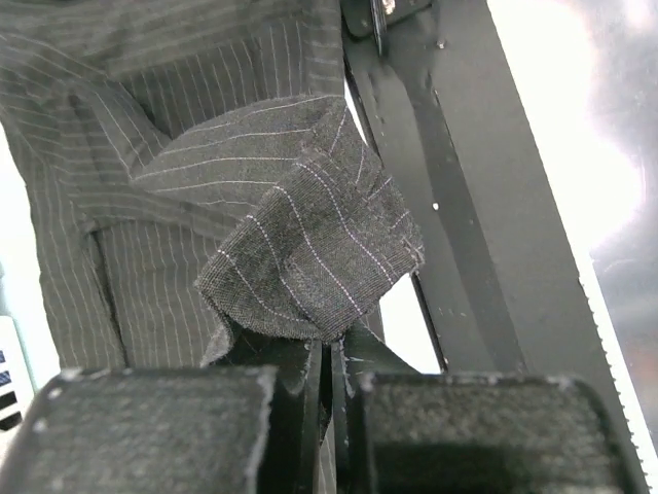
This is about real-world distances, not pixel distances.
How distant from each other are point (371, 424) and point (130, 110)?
0.390 metres

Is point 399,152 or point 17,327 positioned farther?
point 17,327

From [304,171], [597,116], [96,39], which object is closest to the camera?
[304,171]

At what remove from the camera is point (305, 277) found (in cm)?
10.4

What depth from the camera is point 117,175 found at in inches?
15.11

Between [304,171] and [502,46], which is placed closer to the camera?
[304,171]

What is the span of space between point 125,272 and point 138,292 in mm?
25

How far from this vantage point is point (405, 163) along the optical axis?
33.4cm

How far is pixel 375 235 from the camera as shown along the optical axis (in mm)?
110

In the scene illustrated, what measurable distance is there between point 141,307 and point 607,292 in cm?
41.5

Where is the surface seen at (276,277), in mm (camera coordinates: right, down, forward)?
(-15, 8, 101)

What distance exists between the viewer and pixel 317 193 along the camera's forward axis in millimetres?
104

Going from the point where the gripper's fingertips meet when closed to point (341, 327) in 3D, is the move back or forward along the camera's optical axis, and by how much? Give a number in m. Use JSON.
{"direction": "back", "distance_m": 0.048}

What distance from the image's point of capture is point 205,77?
0.359 meters

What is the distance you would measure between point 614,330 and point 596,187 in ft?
0.362

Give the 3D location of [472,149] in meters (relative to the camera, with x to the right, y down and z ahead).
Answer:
(0.111, -0.076, 0.319)

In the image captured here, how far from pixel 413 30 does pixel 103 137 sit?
0.293 metres

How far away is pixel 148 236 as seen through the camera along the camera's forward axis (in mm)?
391

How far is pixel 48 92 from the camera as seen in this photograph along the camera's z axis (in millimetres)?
367

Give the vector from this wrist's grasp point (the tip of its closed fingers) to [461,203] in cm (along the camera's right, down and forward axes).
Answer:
(10.5, -5.2, 17.5)

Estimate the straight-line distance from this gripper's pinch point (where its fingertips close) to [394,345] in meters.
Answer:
0.217

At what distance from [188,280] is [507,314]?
287 mm

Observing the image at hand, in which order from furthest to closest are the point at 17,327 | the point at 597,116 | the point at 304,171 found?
the point at 17,327 > the point at 597,116 > the point at 304,171

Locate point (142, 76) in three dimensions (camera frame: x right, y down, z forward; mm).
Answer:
(-176, -155, 366)

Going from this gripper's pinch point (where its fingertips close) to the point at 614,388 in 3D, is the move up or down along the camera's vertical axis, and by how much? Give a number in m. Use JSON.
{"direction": "down", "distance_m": 0.094}

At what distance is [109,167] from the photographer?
1.250 ft
